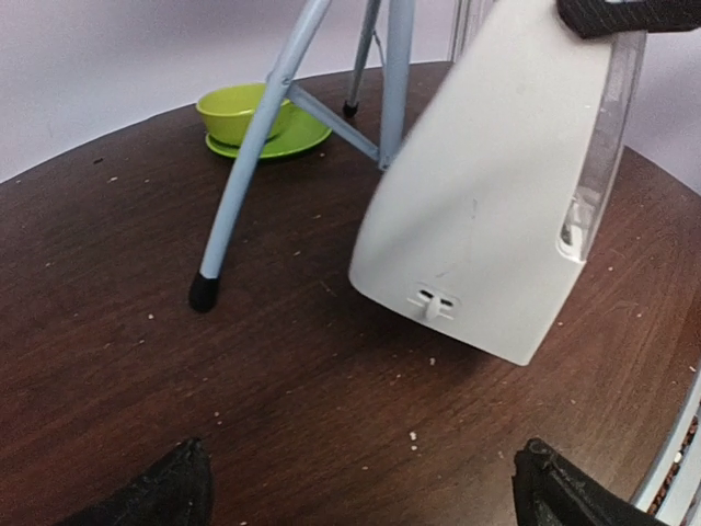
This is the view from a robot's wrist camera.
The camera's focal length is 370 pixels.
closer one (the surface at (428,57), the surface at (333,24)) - The surface at (333,24).
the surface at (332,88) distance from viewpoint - 56.3 cm.
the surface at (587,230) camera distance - 12.5 cm.
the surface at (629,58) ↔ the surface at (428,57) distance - 81.2 cm.
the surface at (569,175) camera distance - 11.6 cm.
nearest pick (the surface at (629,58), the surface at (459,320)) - The surface at (629,58).
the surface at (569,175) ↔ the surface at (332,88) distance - 53.8 cm.
